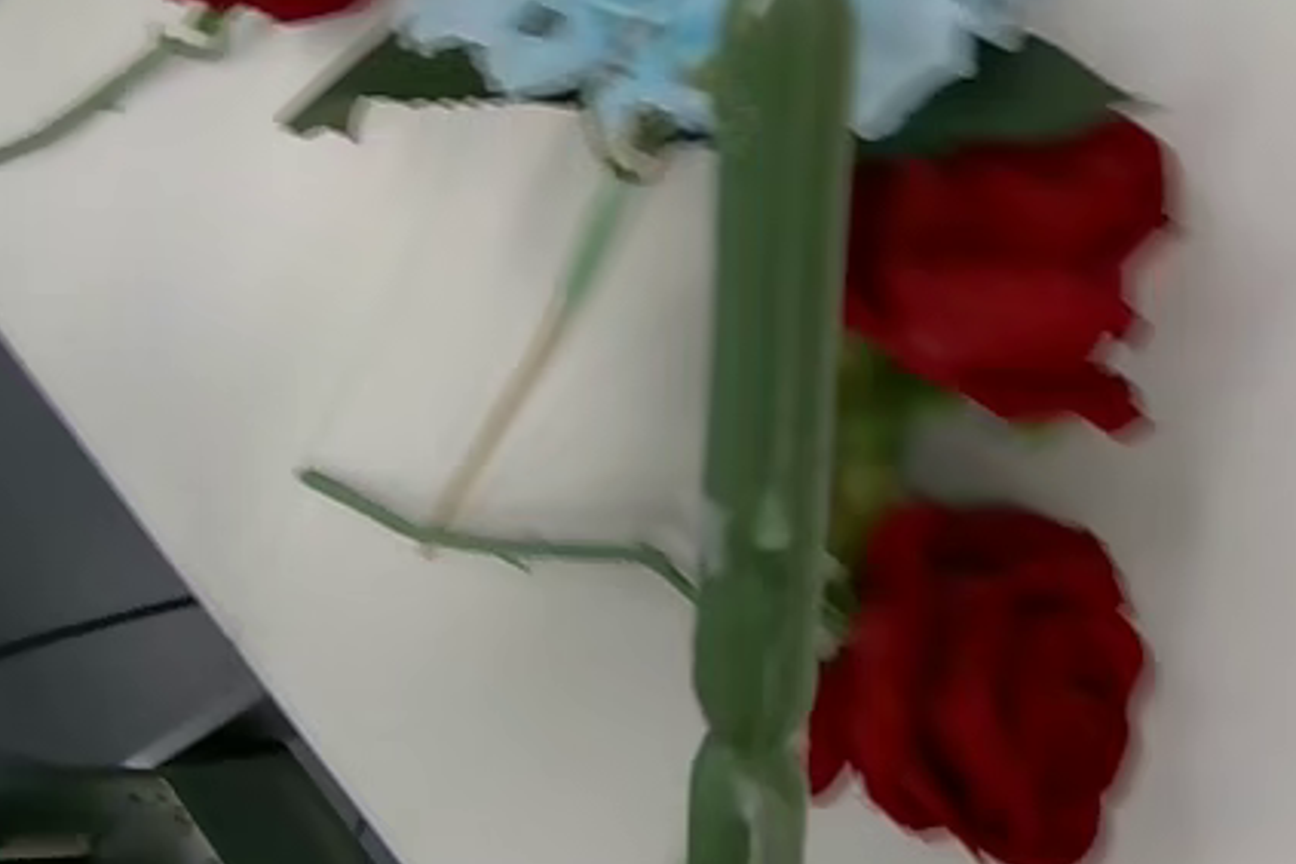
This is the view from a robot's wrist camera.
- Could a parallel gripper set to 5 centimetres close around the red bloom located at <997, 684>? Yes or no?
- no
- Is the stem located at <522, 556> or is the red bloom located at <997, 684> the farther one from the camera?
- the stem
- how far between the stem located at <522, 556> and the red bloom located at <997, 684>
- 19.3 centimetres
